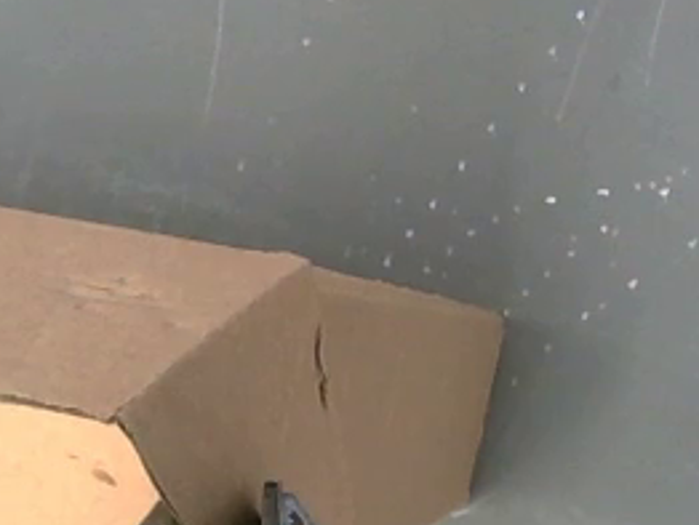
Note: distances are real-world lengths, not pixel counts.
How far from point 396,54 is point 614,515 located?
16.5cm

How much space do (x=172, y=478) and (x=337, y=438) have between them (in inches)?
2.18

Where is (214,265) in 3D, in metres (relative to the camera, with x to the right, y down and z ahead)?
(-0.023, 0.001, 0.179)

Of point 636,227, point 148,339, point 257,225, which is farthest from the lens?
point 257,225

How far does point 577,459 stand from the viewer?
1.067ft

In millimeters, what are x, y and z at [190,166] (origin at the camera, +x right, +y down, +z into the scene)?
(-57, -34, 377)

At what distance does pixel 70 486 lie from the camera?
0.526 ft

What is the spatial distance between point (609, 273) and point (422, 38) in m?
0.099

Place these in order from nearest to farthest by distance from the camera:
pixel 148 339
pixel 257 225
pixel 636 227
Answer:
pixel 148 339
pixel 636 227
pixel 257 225

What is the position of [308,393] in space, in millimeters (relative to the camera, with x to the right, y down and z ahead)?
(-8, 24, 186)

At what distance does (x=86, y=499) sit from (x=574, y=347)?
203mm

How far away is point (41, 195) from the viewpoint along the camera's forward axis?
39.4 cm

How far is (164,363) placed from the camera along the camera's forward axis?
15.4 cm

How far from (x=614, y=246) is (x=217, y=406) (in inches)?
7.85

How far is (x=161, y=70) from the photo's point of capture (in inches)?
15.18

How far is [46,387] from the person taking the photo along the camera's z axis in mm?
153

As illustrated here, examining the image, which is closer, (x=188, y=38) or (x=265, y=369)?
(x=265, y=369)

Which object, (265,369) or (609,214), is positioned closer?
(265,369)

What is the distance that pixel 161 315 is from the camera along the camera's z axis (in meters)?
0.166

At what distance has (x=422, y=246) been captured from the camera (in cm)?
34.8

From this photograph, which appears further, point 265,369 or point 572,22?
point 572,22

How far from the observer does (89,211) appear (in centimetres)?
38.7
